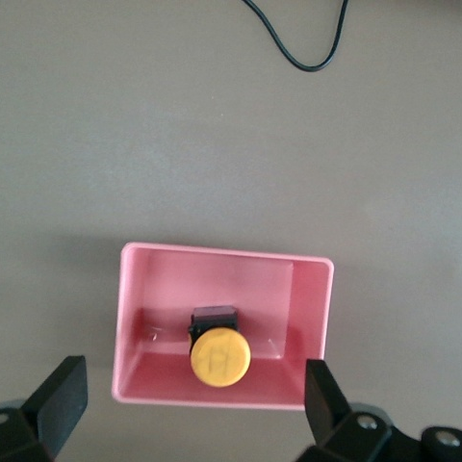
Q1. What's the approach distance from the fingertips to the button near (x=219, y=359) in cm? Return JSON.
A1. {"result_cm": 7.5}

Q2. Need to know: does aligning with the bin near (x=309, y=307) require a leftward move of the jaws? Return JSON.
A2. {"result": false}

Q3. If we only count the gripper's forward direction, how far is the bin near (x=309, y=307) from the fingertips in cm? Return JSON.
A3. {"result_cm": 12.1}

